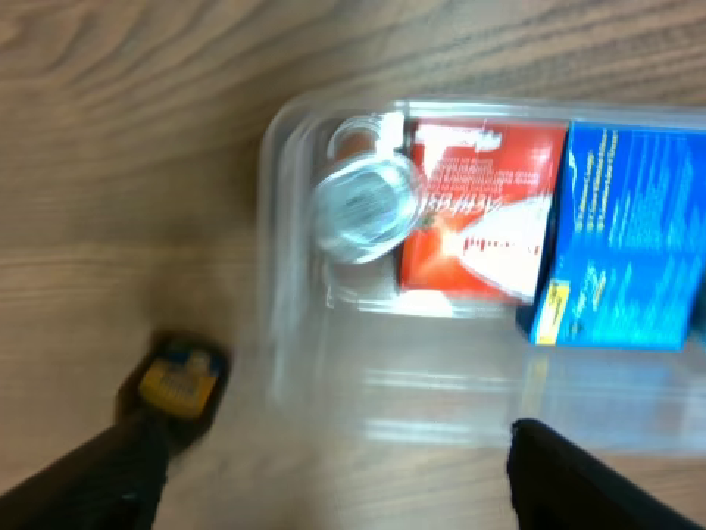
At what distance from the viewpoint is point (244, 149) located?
0.256 m

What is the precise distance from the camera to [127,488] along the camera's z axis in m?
0.078

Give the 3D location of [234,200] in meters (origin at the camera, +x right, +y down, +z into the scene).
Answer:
(-0.066, -0.036, 0.266)

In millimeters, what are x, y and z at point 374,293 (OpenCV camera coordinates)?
(12, 17, 285)

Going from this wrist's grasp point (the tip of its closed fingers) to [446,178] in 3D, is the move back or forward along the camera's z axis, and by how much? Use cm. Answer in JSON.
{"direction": "forward", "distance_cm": 13.1}

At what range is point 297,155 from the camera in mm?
257

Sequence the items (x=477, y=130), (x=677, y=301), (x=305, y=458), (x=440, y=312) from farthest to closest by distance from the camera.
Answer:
(x=305, y=458), (x=440, y=312), (x=677, y=301), (x=477, y=130)

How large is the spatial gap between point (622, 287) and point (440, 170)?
11.1 cm

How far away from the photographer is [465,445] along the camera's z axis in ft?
1.068

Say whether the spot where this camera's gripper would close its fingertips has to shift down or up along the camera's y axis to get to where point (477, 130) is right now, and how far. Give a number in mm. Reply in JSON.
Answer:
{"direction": "up", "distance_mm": 95}

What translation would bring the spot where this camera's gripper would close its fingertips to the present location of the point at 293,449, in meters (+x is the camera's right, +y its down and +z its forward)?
(-0.037, 0.093, 0.232)

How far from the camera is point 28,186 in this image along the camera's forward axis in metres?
0.262

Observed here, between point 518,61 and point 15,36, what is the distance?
0.255 meters

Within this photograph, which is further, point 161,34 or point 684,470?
point 684,470

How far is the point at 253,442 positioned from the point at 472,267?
0.640 feet

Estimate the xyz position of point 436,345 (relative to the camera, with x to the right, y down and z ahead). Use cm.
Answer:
(5.1, 5.0, 29.8)

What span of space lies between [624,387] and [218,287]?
26.4cm

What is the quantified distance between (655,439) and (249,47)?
0.351 m

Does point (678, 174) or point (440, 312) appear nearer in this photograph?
point (678, 174)

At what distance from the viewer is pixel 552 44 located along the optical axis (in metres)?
0.239

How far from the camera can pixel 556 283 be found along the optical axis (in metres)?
0.242

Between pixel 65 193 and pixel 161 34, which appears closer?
pixel 161 34

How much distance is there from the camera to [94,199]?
26.5 cm

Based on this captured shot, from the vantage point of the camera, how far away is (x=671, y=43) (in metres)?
0.239

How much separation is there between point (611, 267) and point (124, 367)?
29.0 centimetres

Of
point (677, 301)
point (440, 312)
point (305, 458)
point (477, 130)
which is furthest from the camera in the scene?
point (305, 458)

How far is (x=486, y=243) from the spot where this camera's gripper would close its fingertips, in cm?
16.5
